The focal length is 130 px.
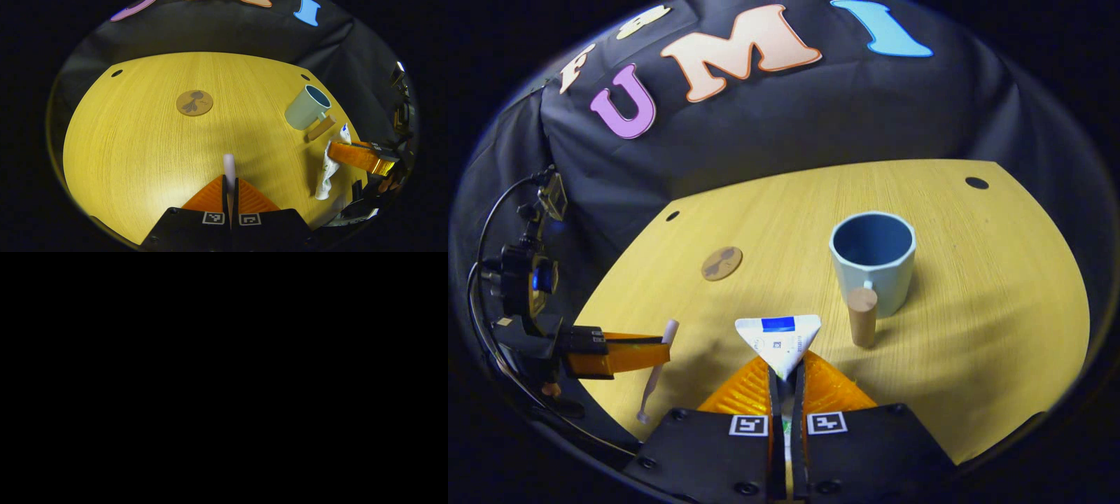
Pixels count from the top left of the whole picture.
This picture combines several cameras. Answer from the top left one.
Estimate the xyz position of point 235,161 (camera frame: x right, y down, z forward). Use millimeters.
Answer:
(20, 73, 219)

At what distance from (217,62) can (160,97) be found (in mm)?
286

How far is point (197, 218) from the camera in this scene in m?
0.061

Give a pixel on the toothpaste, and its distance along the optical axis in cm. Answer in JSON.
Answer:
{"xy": [328, 169], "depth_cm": 13.4}

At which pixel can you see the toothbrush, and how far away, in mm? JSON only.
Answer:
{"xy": [229, 168], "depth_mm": 139}

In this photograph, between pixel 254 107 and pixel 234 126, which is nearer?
pixel 234 126

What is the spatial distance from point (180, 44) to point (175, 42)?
33 millimetres

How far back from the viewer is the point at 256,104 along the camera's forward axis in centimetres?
32.0

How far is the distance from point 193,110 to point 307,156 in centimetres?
29.0

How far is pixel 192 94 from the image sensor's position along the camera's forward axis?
30.5 centimetres

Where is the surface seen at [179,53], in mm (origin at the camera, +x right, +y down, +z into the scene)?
(-210, -374, 453)

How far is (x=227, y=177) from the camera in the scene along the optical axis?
0.138 metres

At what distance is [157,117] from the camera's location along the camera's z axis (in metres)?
0.251

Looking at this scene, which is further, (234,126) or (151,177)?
(234,126)

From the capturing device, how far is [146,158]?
19.5 centimetres

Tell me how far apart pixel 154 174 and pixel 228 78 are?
0.361 m

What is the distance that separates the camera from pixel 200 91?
0.317 metres

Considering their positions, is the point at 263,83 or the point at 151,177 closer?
the point at 151,177

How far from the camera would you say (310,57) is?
0.510m
